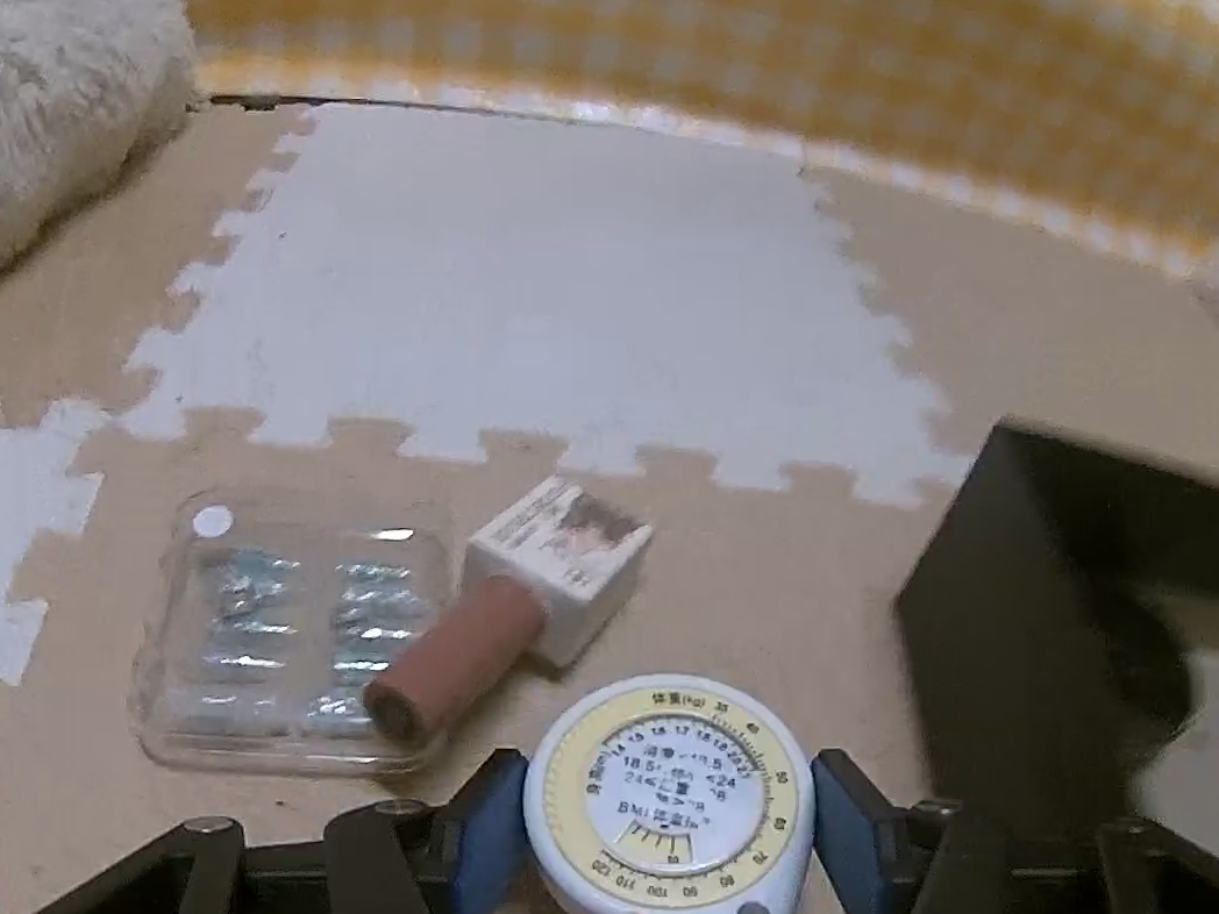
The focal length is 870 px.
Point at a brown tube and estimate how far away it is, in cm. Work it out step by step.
Pixel: (482, 634)
Edge pixels: (427, 631), (486, 692)
Span in pixels = sqrt((486 - 427)^2 + (692 - 631)^2) = 85 px
Real span: about 1.7 cm
Distance = focal length * real span / span in pixels = 870 * 1.7 / 85 = 17.4 cm
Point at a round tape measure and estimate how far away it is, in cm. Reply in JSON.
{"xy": [669, 797], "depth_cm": 14.3}
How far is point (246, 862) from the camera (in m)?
0.09
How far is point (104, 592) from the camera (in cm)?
18.5
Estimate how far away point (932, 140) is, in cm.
47.1
